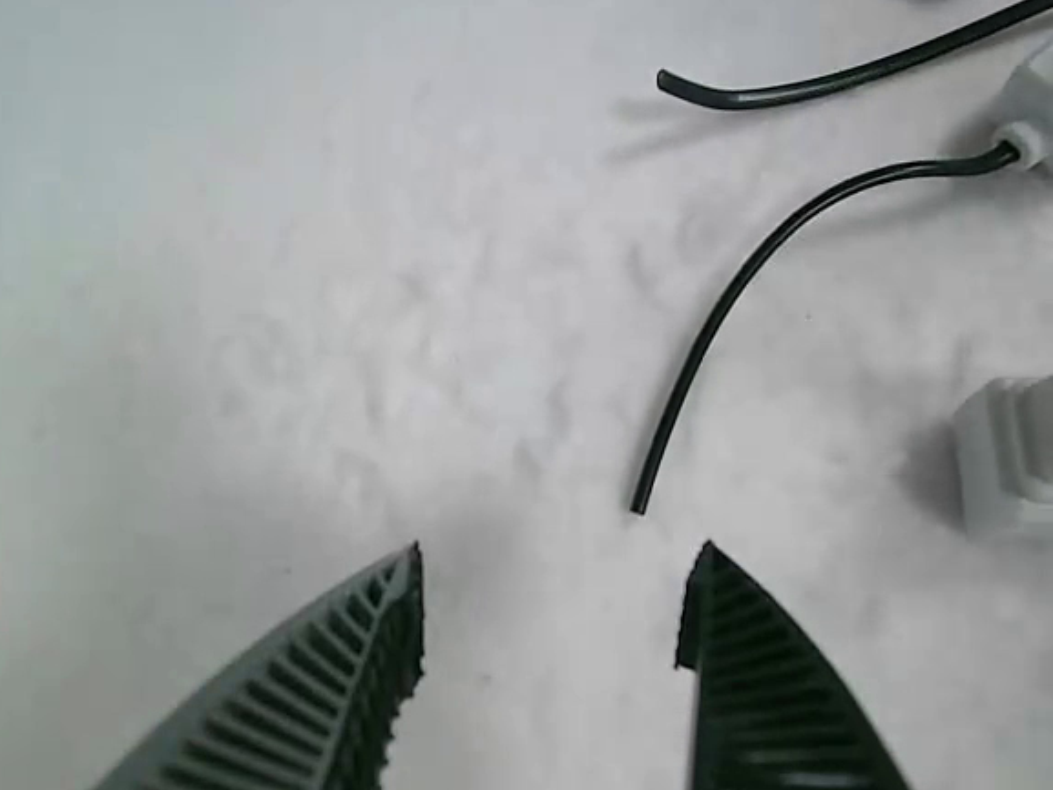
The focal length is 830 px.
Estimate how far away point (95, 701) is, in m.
0.171
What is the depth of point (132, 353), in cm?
19.5
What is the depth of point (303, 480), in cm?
17.8
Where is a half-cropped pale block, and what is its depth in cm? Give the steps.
Position in the image: (1008, 457)
Opposite edges: (1002, 378), (1002, 535)
Size in pixels = 535 - 378 = 157 px
Physical size: about 2.8 cm
Depth = focal length * physical size / size in pixels = 830 * 2.8 / 157 = 14.8 cm
